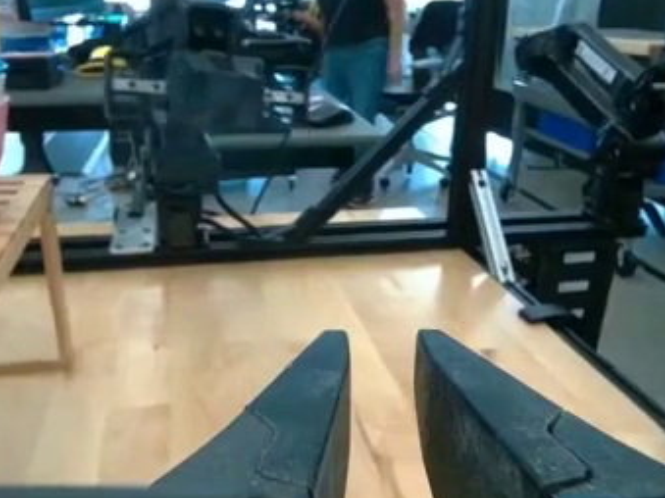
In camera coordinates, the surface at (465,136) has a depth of 31.0 inches.
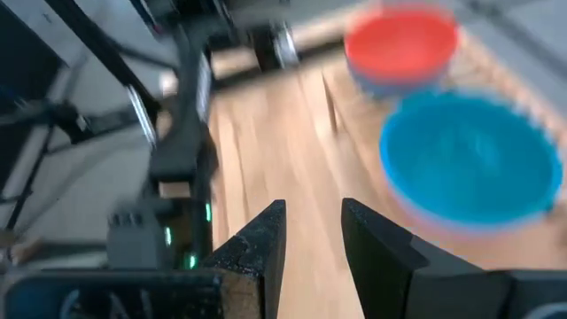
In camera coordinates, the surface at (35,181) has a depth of 85.0 inches.
